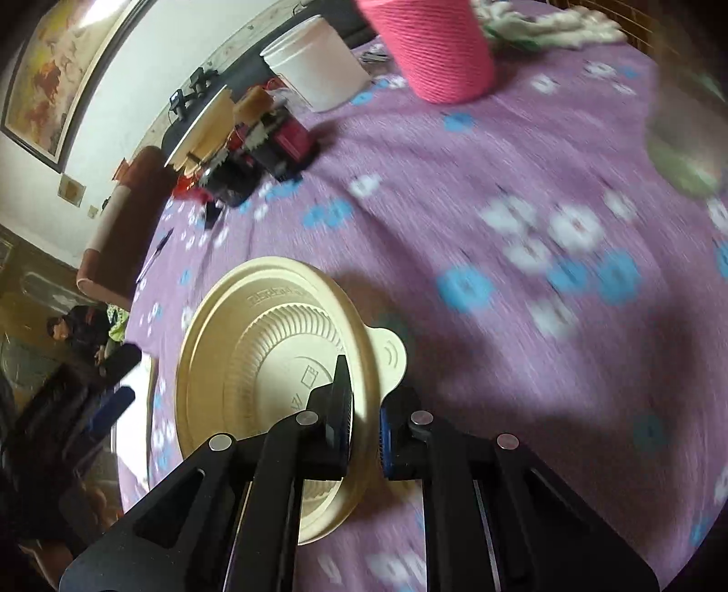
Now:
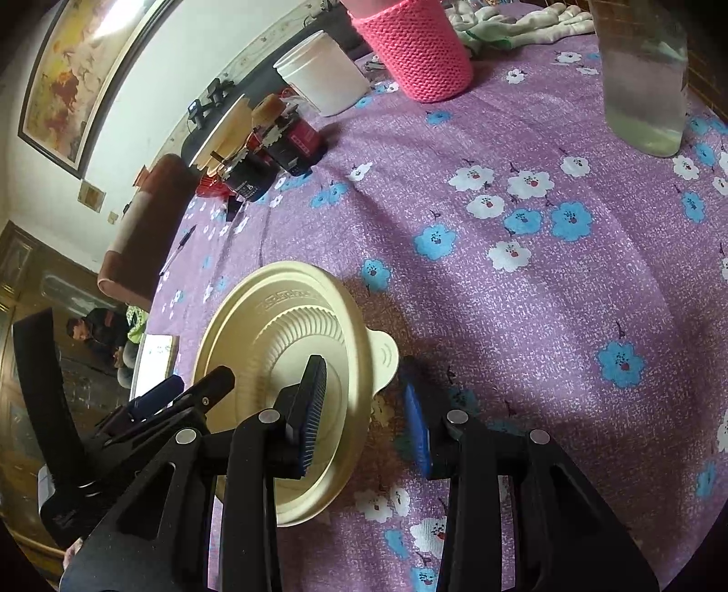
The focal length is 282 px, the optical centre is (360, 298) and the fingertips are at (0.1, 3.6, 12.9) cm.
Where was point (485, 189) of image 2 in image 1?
[521, 225]
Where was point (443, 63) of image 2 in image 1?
[465, 61]
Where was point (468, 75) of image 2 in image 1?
[491, 77]
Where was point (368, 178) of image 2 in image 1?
[376, 197]
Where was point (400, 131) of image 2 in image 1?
[413, 138]
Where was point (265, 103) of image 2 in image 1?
[249, 96]
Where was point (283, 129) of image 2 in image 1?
[269, 128]
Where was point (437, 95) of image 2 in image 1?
[455, 97]
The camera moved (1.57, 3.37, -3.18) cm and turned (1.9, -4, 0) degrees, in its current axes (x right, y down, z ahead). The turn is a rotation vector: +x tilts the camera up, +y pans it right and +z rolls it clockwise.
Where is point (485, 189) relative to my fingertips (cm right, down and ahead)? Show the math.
Same point in image 1: (521, 225)
Lens distortion: too large to triangulate
Depth by eye ≈ 14.9 cm
Right of the camera ≈ 7.5 cm
Down from the camera ≈ -6.6 cm
From the fingertips = (right, down, depth) − fingertips = (7.5, -6.6, 14.9) − (0.1, 3.6, 12.9) = (7.4, -10.2, 2.0) cm
Between the fingers? no
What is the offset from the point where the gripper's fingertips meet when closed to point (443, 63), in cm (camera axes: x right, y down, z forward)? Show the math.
Same point in image 1: (465, 61)
Lens distortion: too large to triangulate
Depth by eye ≈ 16.8 cm
Right of the camera ≈ 7.0 cm
Down from the camera ≈ -19.9 cm
From the fingertips = (right, down, depth) − fingertips = (7.0, -19.9, 16.8) − (0.1, 3.6, 12.9) = (6.9, -23.5, 3.9) cm
Between the fingers? no
